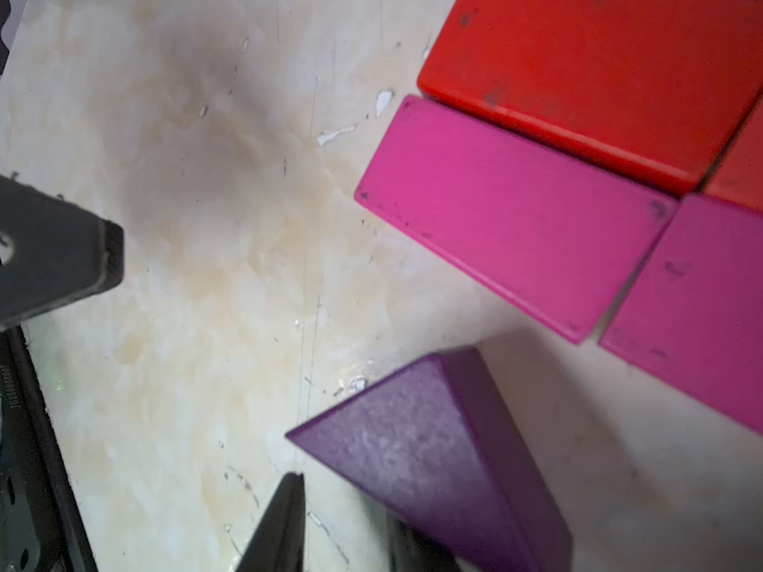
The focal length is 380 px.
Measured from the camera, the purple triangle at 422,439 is 2.8 inches away.
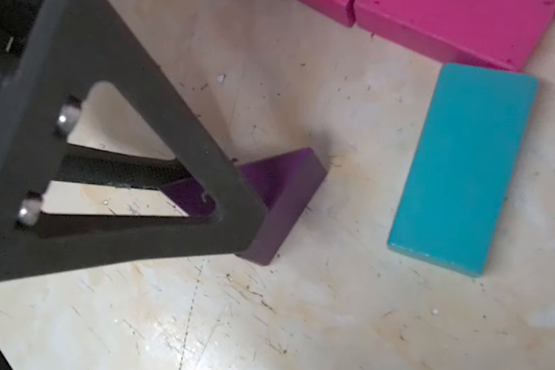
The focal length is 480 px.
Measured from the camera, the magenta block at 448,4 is 6.4 inches away.
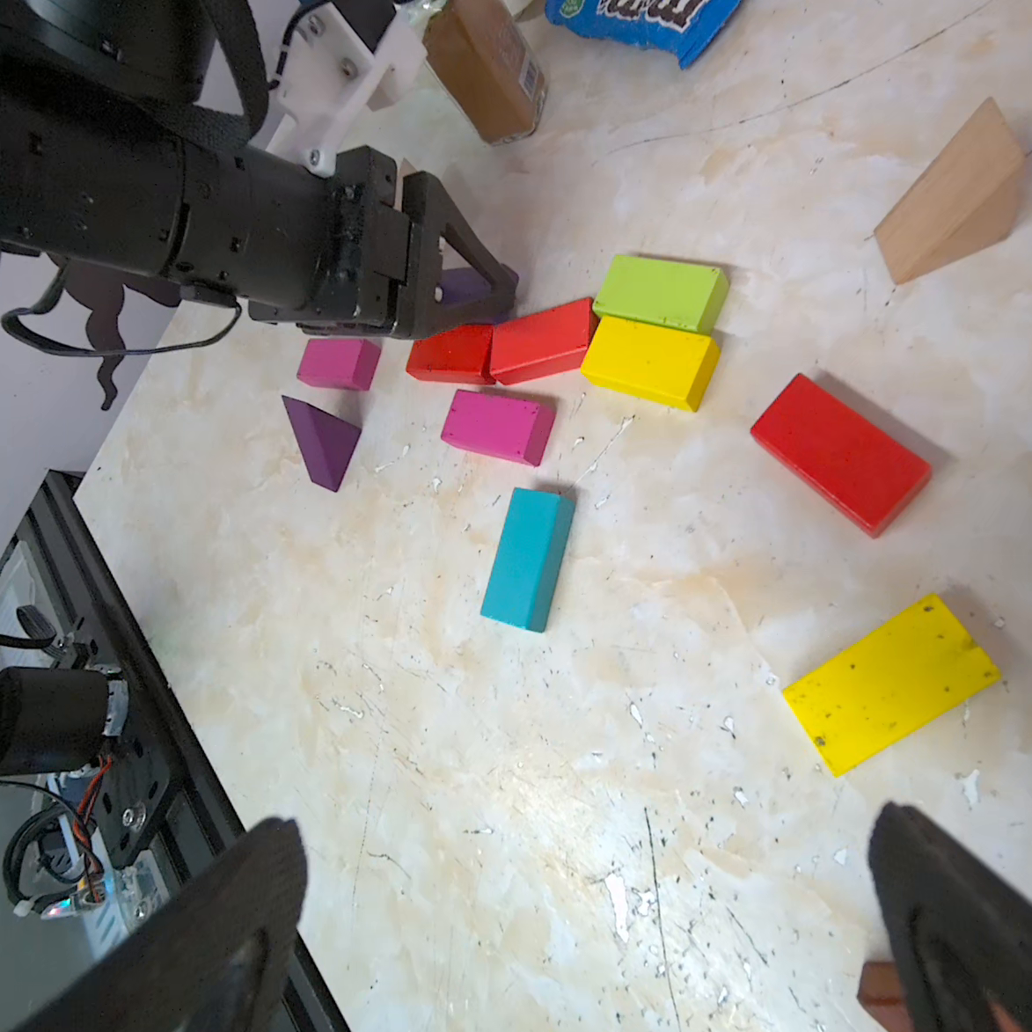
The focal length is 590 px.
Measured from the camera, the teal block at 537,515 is 11.2 inches away.
